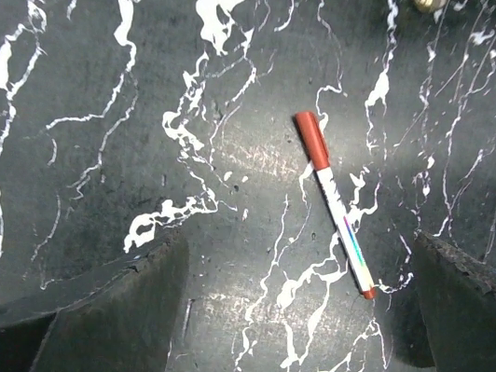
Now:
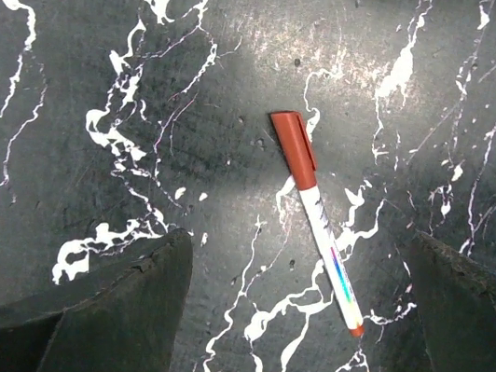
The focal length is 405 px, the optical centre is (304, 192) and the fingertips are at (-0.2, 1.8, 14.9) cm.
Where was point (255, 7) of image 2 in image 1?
[282, 45]
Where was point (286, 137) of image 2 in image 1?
[306, 130]
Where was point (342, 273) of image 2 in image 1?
[354, 239]
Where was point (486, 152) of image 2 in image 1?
[448, 146]
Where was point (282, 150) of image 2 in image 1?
[302, 142]
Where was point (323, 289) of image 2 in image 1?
[340, 259]
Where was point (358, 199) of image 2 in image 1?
[360, 181]
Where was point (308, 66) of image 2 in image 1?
[317, 84]
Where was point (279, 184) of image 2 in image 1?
[301, 169]
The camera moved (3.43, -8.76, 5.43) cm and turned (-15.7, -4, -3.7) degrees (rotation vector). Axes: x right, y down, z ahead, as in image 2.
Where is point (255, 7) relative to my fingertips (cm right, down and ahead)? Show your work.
Same point in image 1: (282, 45)
Lens distortion: small
Corrected for the turn = (282, 45) rotated by (15.7, 4, 3.7) degrees = (324, -99)
Parallax in y = -99 - 7 = -106 px
Pixels from centre = -99 - 192 = -291 px
Depth = (focal length · move down - pixels from centre · move ahead) / parallax = (405 · (-8.76) - (-291) · 5.43) / (-106) = (-3547.8 - (-1580.13)) / (-106) = -1967.67 / (-106) = 18.6 cm
Right of the camera = (x - centre x) · depth / focal length = (255 - 304) · 18.6 / 405 = -2.3 cm
Down from the camera = (y - centre y) · depth / focal length = (7 - 192) · 18.6 / 405 = -8.5 cm
Offset = (right, down, depth) - fingertips = (-2.3, -8.5, 18.6) - (-0.2, 1.8, 14.9) = (-2.1, -10.3, 3.7) cm
Would closing now pinch that exact spot? no
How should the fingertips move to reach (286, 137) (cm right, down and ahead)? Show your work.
Same point in image 1: (306, 130)
Lens distortion: small
Corrected for the turn = (306, 130) rotated by (15.7, 4, 3.7) degrees = (344, 9)
Parallax in y = 9 - 137 = -128 px
Pixels from centre = 9 - 192 = -183 px
Depth = (focal length · move down - pixels from centre · move ahead) / parallax = (405 · (-8.76) - (-183) · 5.43) / (-128) = (-3547.8 - (-993.69)) / (-128) = -2554.11 / (-128) = 20.0 cm
Right of the camera = (x - centre x) · depth / focal length = (286 - 304) · 20.0 / 405 = -0.9 cm
Down from the camera = (y - centre y) · depth / focal length = (137 - 192) · 20.0 / 405 = -2.7 cm
Offset = (right, down, depth) - fingertips = (-0.9, -2.7, 20.0) - (-0.2, 1.8, 14.9) = (-0.7, -4.5, 5.1) cm
Would closing now pinch that exact spot? no
